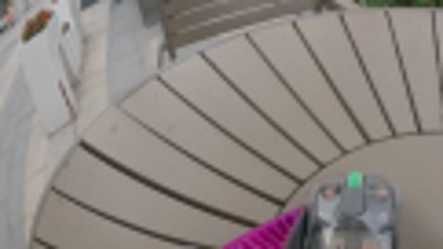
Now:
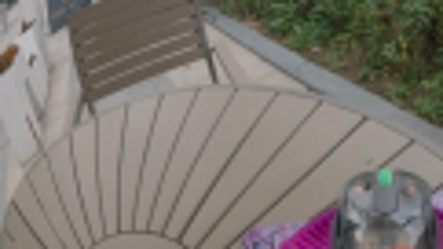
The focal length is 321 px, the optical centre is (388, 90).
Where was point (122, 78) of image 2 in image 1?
[219, 23]
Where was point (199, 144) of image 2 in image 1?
[431, 49]
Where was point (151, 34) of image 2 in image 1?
out of view
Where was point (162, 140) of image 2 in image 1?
[379, 46]
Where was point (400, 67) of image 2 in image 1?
out of view
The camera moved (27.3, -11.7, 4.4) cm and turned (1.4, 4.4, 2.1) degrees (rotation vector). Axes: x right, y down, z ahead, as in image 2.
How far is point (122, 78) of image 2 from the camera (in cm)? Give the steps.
In image 1: (219, 23)
Lens distortion: too large to triangulate
Estimated depth ~ 72.5 cm
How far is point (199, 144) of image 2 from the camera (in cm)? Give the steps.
In image 1: (431, 49)
Lens distortion: too large to triangulate
Estimated depth ~ 36.9 cm
